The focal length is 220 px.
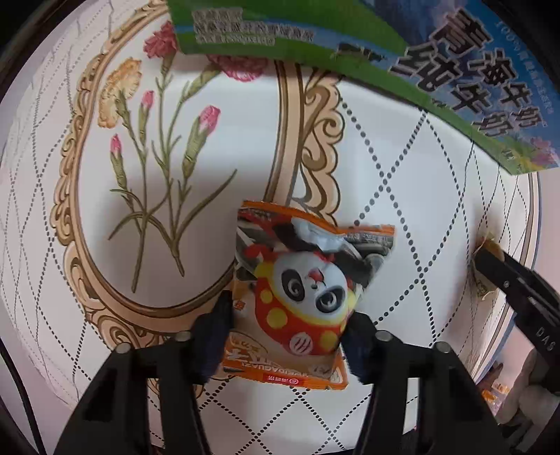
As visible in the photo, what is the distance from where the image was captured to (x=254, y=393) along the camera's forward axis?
0.417 feet

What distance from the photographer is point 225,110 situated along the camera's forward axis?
10.7cm

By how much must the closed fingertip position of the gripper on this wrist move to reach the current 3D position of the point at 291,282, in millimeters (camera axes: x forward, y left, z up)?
(-46, -4, 17)

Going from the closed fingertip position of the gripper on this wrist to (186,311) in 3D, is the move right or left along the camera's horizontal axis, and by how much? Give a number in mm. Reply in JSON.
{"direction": "left", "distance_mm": 58}

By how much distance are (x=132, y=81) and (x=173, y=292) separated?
0.150m

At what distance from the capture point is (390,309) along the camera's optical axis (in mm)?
132

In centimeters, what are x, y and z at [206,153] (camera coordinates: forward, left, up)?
(10.9, 4.2, 4.7)

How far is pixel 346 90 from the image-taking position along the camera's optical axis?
114mm

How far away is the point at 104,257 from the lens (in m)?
0.107

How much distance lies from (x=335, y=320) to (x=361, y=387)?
116 mm

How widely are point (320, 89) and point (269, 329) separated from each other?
5.53 inches

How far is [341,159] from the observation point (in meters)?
0.119

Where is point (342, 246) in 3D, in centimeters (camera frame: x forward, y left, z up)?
(8.6, -2.5, -0.4)

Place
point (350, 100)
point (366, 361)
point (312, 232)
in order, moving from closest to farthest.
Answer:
point (366, 361), point (312, 232), point (350, 100)

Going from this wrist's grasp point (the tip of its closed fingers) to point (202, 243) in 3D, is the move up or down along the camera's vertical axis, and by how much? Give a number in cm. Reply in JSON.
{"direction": "up", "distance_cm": 3.2}

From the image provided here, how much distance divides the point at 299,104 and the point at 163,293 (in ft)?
0.464

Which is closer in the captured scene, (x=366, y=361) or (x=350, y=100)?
(x=366, y=361)

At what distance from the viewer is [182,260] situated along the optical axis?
0.373ft

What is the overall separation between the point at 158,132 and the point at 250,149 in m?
0.059

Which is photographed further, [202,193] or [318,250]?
[202,193]

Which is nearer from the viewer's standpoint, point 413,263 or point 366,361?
point 366,361

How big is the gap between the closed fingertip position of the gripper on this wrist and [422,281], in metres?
0.105

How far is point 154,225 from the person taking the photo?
0.360ft

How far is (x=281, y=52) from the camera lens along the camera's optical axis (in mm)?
92

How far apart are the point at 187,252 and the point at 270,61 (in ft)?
0.437

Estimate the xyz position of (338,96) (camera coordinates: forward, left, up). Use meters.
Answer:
(0.114, -0.037, 0.092)

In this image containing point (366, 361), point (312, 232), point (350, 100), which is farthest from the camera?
point (350, 100)
